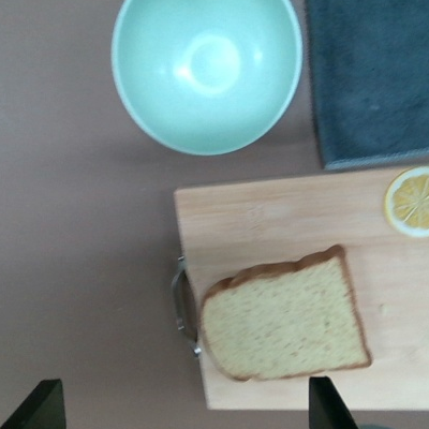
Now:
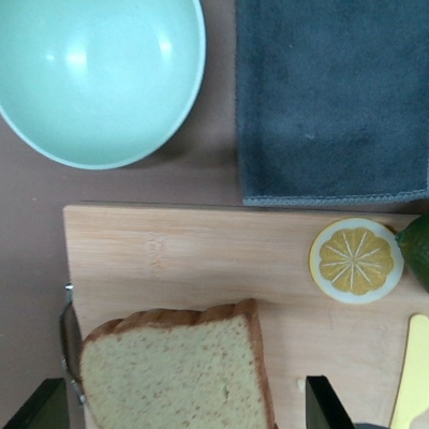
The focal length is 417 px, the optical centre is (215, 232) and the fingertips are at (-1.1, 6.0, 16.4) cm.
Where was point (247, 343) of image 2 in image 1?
[341, 280]
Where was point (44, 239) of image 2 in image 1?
[154, 221]
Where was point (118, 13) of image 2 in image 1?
[210, 28]
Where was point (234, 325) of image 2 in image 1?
[330, 266]
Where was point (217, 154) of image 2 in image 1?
[299, 132]
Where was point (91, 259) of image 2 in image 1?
[201, 231]
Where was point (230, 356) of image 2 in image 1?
[328, 292]
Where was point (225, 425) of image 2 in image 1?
[327, 350]
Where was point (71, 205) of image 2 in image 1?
[180, 189]
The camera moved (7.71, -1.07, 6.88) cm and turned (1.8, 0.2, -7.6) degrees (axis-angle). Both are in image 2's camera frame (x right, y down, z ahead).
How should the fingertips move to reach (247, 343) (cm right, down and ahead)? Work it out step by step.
Match in image 1: (341, 280)
Lens distortion: small
Corrected for the turn = (341, 280) rotated by (-1.8, -0.2, 7.6) degrees = (332, 309)
Parallax in x = 332 - 247 = 85 px
Pixels from centre = 332 - 215 = 117 px
Depth = (focal length * move right - pixels from centre * move ahead) / parallax = (417 * 7.71 - 117 * 6.88) / 85 = (3215.07 - 804.96) / 85 = 2410.11 / 85 = 28.4 cm
Right of the camera = (x - centre x) * depth / focal length = (247 - 215) * 28.4 / 417 = 2.2 cm
Down from the camera = (y - centre y) * depth / focal length = (343 - 232) * 28.4 / 417 = 7.6 cm
From the fingertips = (right, down, depth) - fingertips = (2.2, 7.6, 28.4) - (-1.1, 6.0, 16.4) = (3.3, 1.6, 12.0) cm
If I closed now, would that point be between the fingertips? no
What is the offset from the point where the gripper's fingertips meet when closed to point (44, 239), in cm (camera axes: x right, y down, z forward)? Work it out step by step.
Match in image 1: (154, 221)
Lens distortion: small
Corrected for the turn = (154, 221) rotated by (-1.8, -0.2, 7.6) degrees = (154, 226)
Parallax in x = 154 - 44 = 110 px
Pixels from centre = 154 - 215 = -61 px
Depth = (focal length * move right - pixels from centre * move ahead) / parallax = (417 * 7.71 - (-61) * 6.88) / 110 = (3215.07 - (-419.68)) / 110 = 3634.75 / 110 = 33.0 cm
Right of the camera = (x - centre x) * depth / focal length = (44 - 215) * 33.0 / 417 = -13.5 cm
Down from the camera = (y - centre y) * depth / focal length = (239 - 232) * 33.0 / 417 = 0.6 cm
From the fingertips = (right, down, depth) - fingertips = (-13.5, 0.6, 33.0) - (-1.1, 6.0, 16.4) = (-12.4, -5.4, 16.6) cm
If I closed now, would that point be between the fingertips? no
